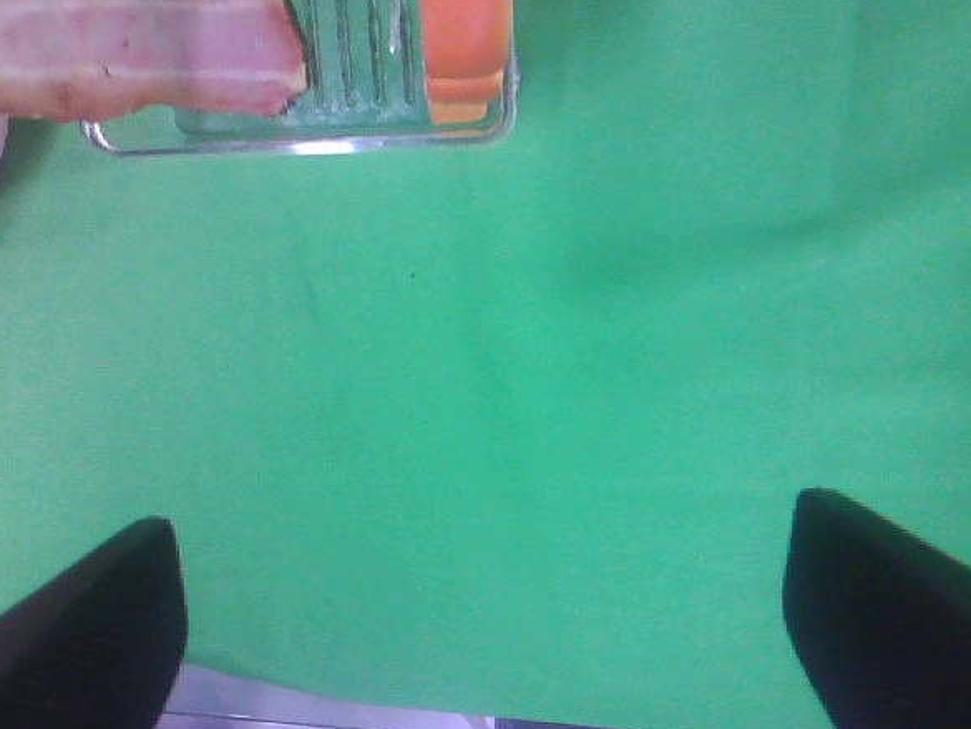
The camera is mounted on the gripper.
how much do we translate the arm in the plane normal to the approach direction to target the bacon strip seen at (x=63, y=50)
[inches] No need to be exact. Reply in plain English. Answer: In the plane normal to the approach direction, the tool must move to align with the bacon strip seen at (x=63, y=50) by 4 in to the left and 3 in up.
What's the approach-axis offset to the bacon strip seen at (x=63, y=50) from the fingertips? [inches] No need to be exact. Reply in plain English. Answer: Looking down the gripper's axis, the fingertips are behind the bacon strip seen at (x=63, y=50) by 6 in.
